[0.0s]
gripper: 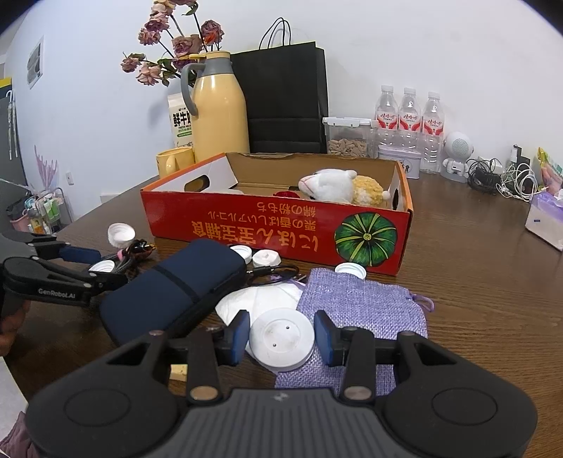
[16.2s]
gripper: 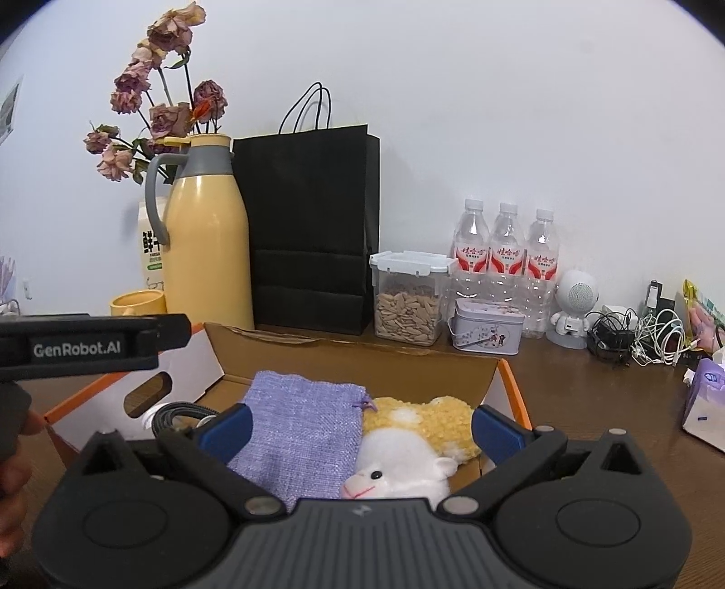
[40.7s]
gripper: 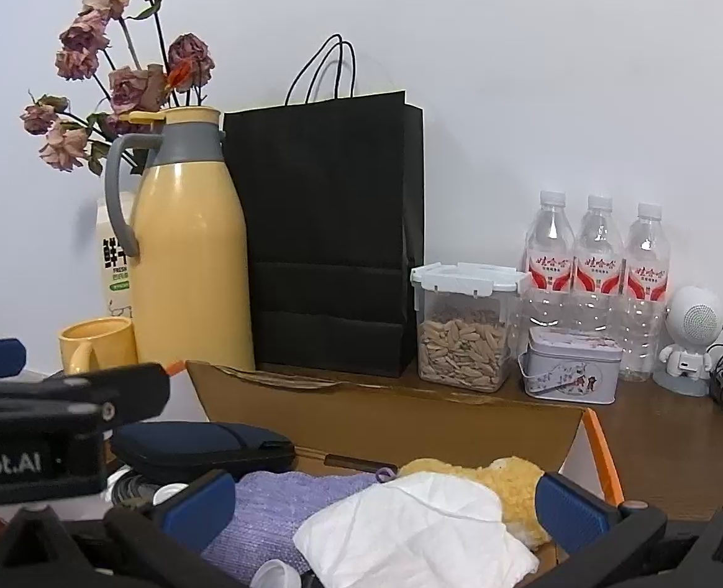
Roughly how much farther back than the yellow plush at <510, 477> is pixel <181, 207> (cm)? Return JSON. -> {"result_cm": 21.4}
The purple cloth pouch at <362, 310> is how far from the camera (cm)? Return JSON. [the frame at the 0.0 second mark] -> {"result_cm": 17.9}
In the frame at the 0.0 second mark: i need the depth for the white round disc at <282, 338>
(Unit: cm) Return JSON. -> {"result_cm": 13.2}
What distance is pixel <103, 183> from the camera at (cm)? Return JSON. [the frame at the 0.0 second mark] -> {"result_cm": 114.1}
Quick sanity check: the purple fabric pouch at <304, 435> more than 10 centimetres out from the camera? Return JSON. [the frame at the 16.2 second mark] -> {"result": true}
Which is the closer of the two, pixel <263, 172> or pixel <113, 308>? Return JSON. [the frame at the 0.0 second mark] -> {"result": "pixel <113, 308>"}
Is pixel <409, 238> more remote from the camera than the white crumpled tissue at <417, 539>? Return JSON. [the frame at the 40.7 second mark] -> {"result": true}
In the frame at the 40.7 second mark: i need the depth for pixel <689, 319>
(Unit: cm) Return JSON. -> {"result_cm": 46.1}
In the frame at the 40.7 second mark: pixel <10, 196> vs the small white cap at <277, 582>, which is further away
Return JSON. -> {"result": "pixel <10, 196>"}
